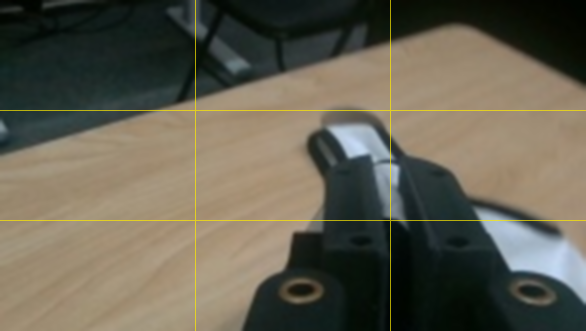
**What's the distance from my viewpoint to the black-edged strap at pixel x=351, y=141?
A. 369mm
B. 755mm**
A. 369mm

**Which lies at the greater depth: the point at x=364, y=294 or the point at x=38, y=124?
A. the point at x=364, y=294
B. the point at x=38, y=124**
B. the point at x=38, y=124

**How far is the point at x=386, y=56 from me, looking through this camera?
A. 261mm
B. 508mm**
B. 508mm

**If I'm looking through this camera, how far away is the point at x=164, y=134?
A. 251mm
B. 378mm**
B. 378mm

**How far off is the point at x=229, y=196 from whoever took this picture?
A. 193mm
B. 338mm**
B. 338mm

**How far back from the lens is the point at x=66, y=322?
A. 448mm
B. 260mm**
B. 260mm

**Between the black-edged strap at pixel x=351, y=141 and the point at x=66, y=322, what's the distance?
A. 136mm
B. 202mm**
B. 202mm

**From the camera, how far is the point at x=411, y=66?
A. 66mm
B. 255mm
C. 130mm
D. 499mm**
D. 499mm

